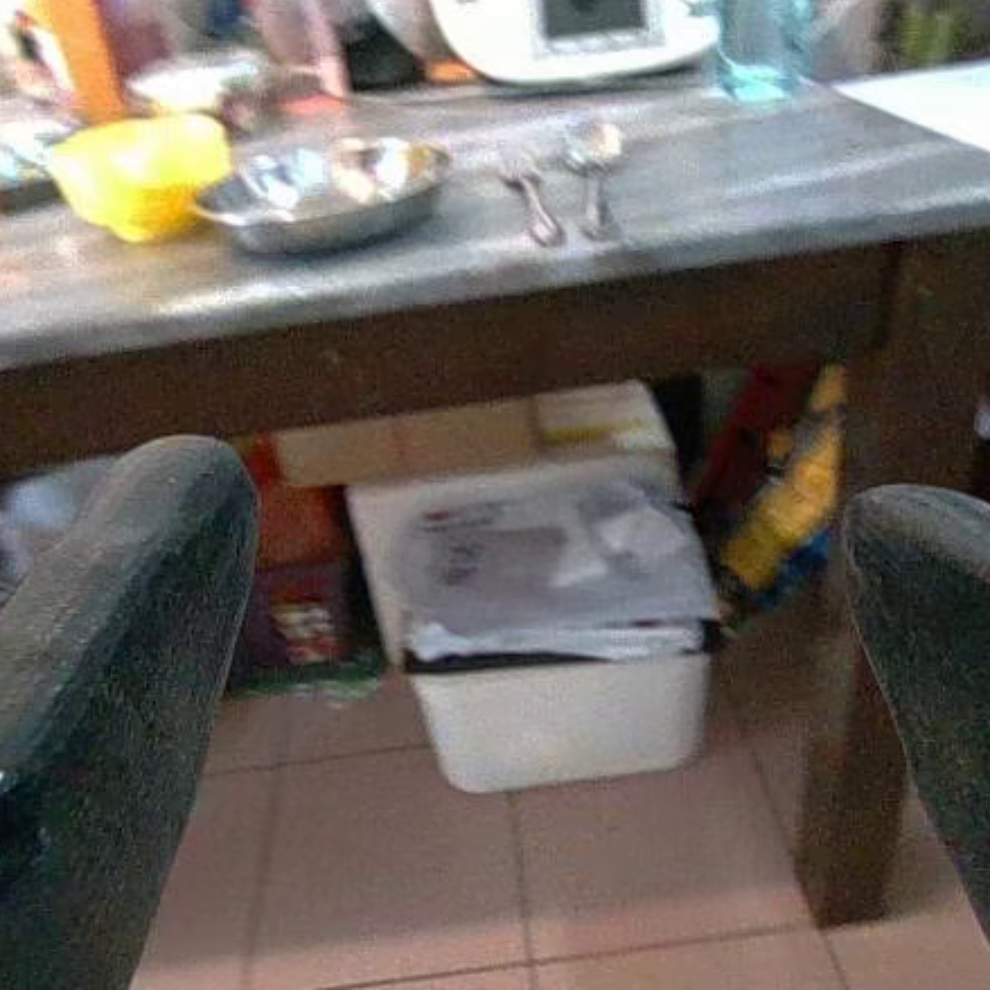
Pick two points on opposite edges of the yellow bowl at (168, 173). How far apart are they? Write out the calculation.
Real size ≈ 10.0 cm
Opposite edges: (64, 194), (228, 162)
Apparent size = √((228 - 64)² + (194 - 162)²) = 167 px
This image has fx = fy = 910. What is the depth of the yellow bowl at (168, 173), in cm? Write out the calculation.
Distance = focal length · real size / apparent size = 910 · 10.0 / 167 = 54.5 cm
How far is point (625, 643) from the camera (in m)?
0.884
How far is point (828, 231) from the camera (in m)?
0.457
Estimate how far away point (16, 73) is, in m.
0.887
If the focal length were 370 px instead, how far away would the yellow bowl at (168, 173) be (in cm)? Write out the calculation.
Distance = focal length · real size / apparent size = 370 · 10.0 / 167 = 22.2 cm
